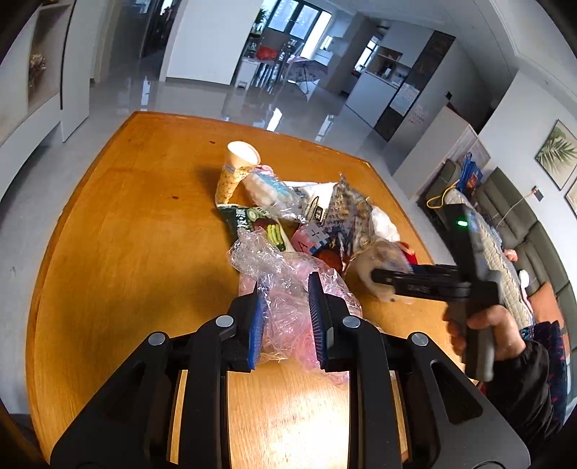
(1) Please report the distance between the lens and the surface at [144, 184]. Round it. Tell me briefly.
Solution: 0.3 m.
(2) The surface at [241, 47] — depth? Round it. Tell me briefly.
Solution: 1.7 m.
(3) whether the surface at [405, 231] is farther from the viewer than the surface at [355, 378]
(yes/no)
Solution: yes
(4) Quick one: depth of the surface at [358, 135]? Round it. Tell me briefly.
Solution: About 3.0 m.
